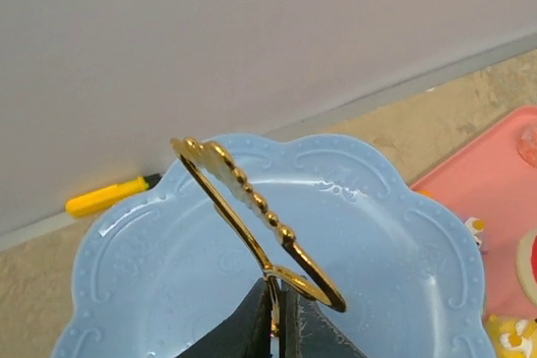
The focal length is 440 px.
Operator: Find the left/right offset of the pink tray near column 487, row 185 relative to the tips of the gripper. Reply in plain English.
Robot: The left-right offset of the pink tray near column 487, row 185 with respect to the end effector is 0.207 m right.
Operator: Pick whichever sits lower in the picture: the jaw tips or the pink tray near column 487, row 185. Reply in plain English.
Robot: The jaw tips are lower in the picture.
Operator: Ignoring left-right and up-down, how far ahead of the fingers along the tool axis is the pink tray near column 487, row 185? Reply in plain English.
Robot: The pink tray near column 487, row 185 lies ahead of the gripper tips, along the gripper axis, by 0.262 m.
